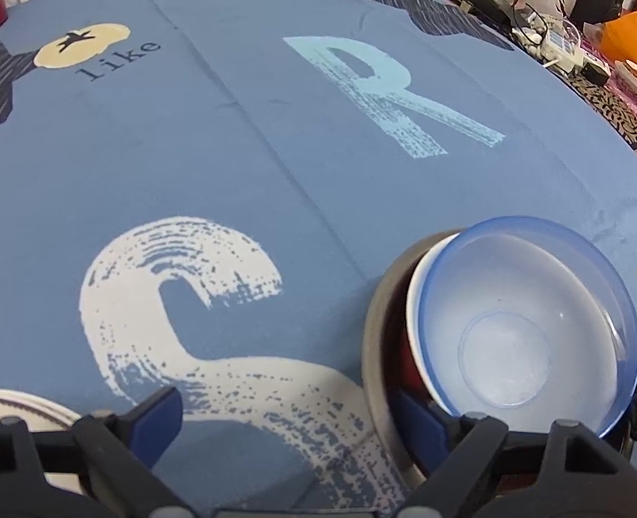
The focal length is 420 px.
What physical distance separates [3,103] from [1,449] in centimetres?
34.8

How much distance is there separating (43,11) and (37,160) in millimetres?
368

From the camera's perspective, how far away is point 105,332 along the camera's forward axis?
0.182 metres

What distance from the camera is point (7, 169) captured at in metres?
0.234

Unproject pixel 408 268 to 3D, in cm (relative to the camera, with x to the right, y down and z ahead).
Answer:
(3.7, 0.4, 17.3)

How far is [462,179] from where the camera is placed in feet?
0.957

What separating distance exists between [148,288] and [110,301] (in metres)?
0.021

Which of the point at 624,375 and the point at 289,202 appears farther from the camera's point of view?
the point at 289,202

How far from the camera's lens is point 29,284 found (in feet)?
0.620

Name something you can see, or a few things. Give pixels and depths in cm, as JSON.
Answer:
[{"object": "blue tablecloth", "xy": [228, 154], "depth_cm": 26.6}, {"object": "steel bowl", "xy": [376, 324], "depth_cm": 15.4}, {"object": "translucent blue bowl", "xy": [529, 324], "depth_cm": 17.0}, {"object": "white bowl", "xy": [415, 307], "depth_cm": 15.1}]

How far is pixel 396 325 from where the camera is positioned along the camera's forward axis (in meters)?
0.155

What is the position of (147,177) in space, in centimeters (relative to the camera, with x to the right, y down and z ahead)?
(-10.6, -5.2, 24.5)

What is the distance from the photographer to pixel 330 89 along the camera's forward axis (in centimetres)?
33.3

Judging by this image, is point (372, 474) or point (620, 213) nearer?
point (372, 474)

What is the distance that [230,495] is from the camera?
0.495 feet

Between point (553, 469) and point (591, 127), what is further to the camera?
point (591, 127)

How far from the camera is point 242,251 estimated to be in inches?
8.77

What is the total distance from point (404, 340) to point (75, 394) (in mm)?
146
